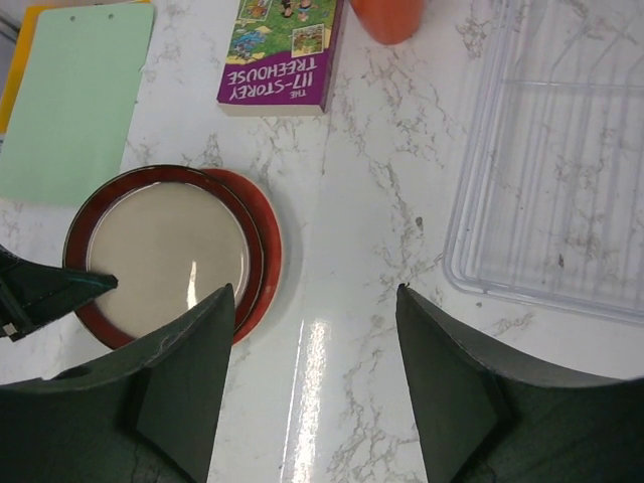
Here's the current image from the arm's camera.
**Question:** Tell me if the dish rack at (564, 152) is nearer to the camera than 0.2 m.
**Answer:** no

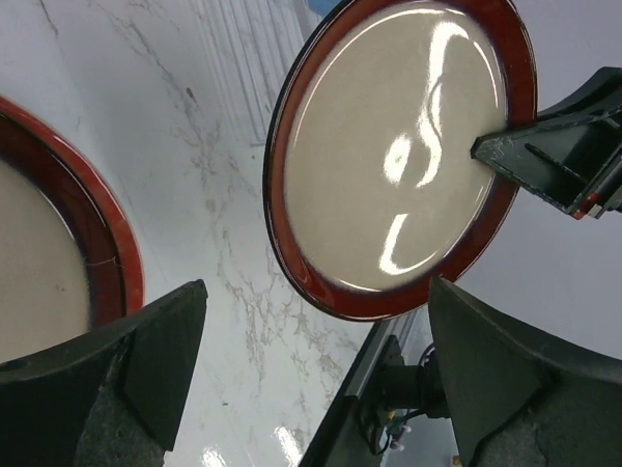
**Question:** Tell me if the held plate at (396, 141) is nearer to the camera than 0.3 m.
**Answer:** yes

